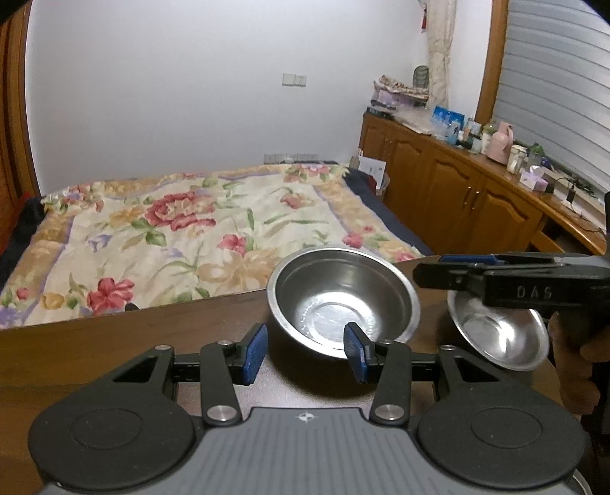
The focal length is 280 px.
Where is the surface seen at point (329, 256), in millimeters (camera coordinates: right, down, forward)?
(21, -8, 280)

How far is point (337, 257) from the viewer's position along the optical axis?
28.1cm

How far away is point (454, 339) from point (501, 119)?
1.831 metres

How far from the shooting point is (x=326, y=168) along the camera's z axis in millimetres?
1338

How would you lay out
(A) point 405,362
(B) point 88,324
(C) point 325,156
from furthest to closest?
(C) point 325,156 > (B) point 88,324 > (A) point 405,362

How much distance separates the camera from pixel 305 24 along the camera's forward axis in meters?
1.418

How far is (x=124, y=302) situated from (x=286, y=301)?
539mm

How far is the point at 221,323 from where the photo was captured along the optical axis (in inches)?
9.86

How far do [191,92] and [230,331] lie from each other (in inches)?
72.76

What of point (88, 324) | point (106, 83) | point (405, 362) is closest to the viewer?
point (405, 362)

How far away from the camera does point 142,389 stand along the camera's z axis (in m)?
0.062

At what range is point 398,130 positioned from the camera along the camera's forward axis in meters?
1.664

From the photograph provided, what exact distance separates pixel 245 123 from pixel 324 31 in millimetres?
899

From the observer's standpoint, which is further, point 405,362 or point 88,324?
point 88,324

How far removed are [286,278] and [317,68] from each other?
1988 millimetres

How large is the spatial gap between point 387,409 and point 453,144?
1743 mm

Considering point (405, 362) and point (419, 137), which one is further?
point (419, 137)

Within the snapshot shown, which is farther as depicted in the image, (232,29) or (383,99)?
(383,99)

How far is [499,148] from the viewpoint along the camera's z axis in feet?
3.979

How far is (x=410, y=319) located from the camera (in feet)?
0.726

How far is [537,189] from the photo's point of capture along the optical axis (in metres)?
0.985

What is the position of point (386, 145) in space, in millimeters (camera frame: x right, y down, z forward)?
(546, -838, 1826)

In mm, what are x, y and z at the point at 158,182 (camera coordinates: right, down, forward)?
(-666, -365, 1095)
